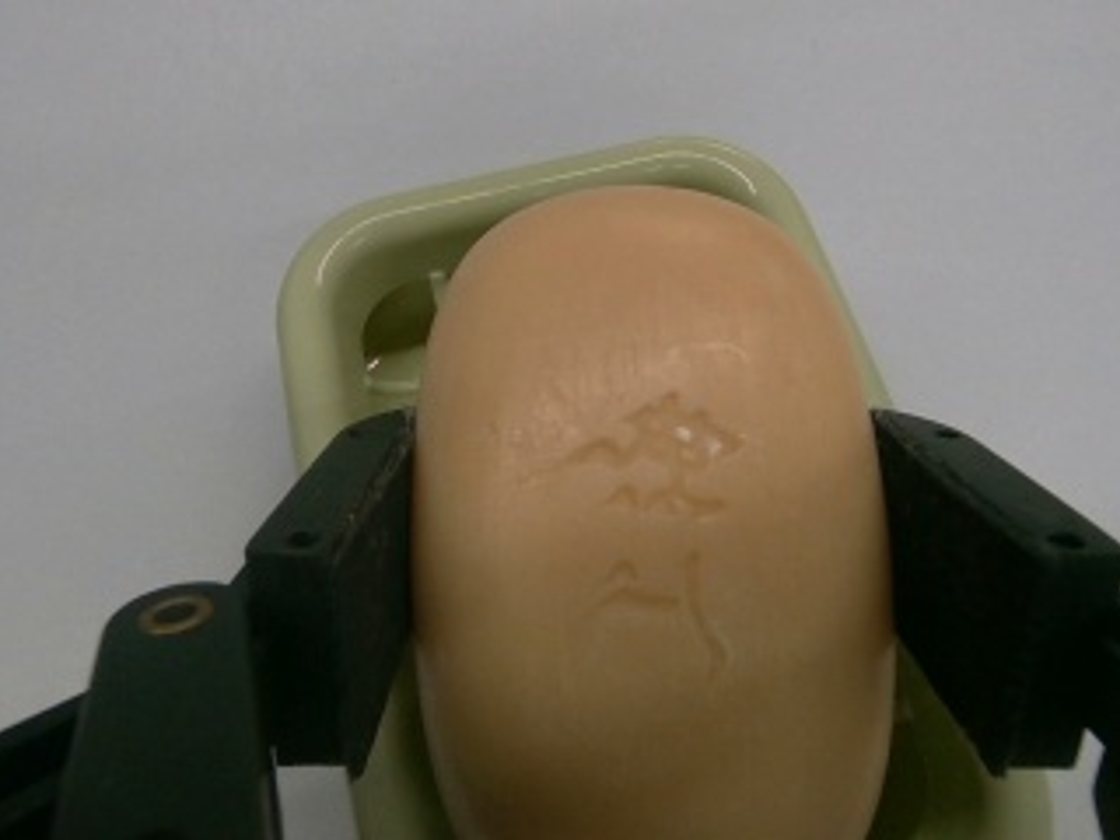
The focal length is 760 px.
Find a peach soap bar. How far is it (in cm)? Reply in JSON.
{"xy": [652, 614], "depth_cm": 7.4}
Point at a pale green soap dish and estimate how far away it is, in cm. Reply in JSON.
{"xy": [376, 264], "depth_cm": 12.2}
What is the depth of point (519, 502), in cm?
7.7
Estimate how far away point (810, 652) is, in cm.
7.6
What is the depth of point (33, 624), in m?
0.130
